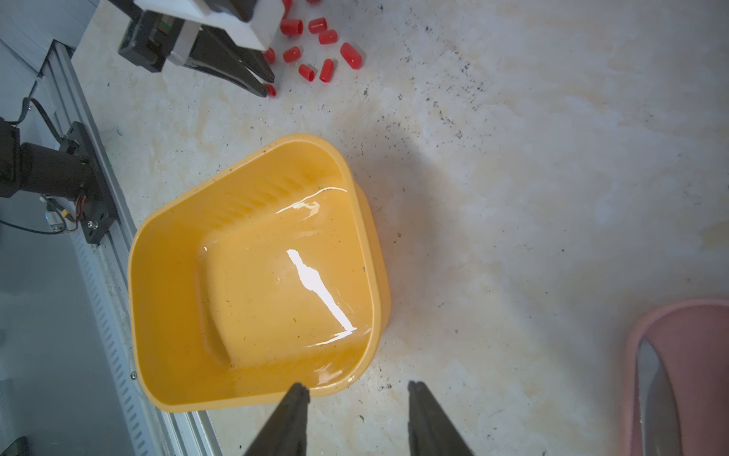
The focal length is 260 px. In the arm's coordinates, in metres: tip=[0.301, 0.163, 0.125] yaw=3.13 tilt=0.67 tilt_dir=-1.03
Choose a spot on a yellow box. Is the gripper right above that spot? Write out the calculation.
Yellow box: pixel (259, 290)
Spot straight below the gripper: (416, 324)
Error right in the picture ≈ -0.156 m
Error up in the picture ≈ 0.018 m
Picture right, in the arm's axes = (cos(yaw), sin(yaw)) = (cos(3.13), sin(3.13)) = (-1.000, 0.012)
Picture up, in the arm's axes = (-sin(yaw), cos(yaw)) = (-0.012, -1.000)
Move = error right · picture right + error up · picture up = -0.156 · (-1.000, 0.012) + 0.018 · (-0.012, -1.000) = (0.156, -0.020) m
Goal = tip + move = (0.301, 0.163) + (0.156, -0.020) = (0.457, 0.143) m
Distance to move = √(0.156² + (-0.020)²) = 0.157 m
Lined up (within 0.02 m)? 0.157 ≥ 0.02, so no
